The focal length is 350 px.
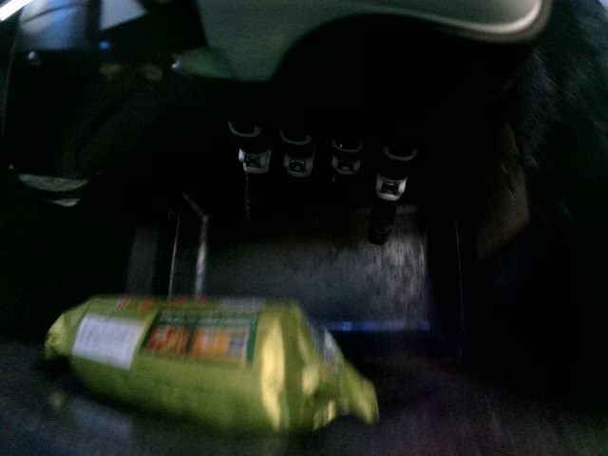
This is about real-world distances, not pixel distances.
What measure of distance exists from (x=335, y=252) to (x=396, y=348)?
11.0 cm

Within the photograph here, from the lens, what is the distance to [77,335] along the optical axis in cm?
11.8

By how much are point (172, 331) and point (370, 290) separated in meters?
0.242

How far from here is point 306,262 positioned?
1.129 feet

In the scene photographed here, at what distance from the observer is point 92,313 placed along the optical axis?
12.5 centimetres

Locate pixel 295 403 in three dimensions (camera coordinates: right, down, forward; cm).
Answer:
(-0.6, 5.5, 8.7)

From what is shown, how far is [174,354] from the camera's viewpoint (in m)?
0.100

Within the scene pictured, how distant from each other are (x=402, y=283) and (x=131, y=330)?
0.842 feet

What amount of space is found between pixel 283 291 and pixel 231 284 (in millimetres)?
57

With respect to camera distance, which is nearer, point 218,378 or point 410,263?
point 218,378

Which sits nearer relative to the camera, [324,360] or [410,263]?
[324,360]

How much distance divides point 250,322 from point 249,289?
0.818 ft

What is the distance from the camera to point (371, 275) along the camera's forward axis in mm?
328

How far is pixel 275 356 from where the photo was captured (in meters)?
0.094

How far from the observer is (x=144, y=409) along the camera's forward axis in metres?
0.096

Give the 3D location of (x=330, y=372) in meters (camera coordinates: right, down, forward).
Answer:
(0.004, 0.052, 0.101)

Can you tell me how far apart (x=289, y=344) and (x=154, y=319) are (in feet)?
0.174

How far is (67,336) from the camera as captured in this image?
0.396 feet

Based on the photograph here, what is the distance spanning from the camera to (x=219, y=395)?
0.293 feet

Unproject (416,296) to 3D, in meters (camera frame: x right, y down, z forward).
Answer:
(0.093, 0.085, 0.310)
